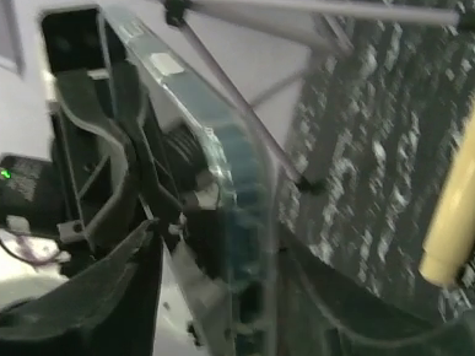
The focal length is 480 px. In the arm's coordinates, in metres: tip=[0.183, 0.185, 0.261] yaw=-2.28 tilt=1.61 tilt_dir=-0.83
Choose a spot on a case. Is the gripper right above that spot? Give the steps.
Case: pixel (242, 190)
Where the gripper would land: right of the picture
Gap right in the picture ≈ 0.035 m, ignoring height (the point only appears left of the landing spot because of the viewpoint)
Gap up in the picture ≈ -0.018 m
Picture right, in the arm's axes = (cos(yaw), sin(yaw)) = (cos(-2.28), sin(-2.28)) = (-0.651, -0.759)
Picture up, in the arm's axes = (-sin(yaw), cos(yaw)) = (0.759, -0.651)
Move = gap right × picture right + gap up × picture up = 0.035 × (-0.651, -0.759) + (-0.018) × (0.759, -0.651) = (-0.036, -0.015) m
Target = tip + move = (0.183, 0.185) + (-0.036, -0.015) = (0.147, 0.170) m
Length of the move = √((-0.036)² + (-0.015)²) = 0.039 m
Lined up (within 0.02 m)? 0.039 ≥ 0.02, so no
